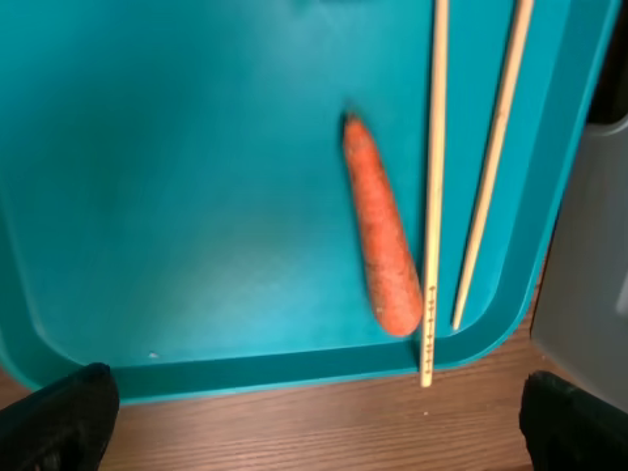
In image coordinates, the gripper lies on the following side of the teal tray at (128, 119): right.
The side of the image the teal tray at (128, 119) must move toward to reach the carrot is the right.
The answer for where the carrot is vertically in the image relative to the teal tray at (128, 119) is down.
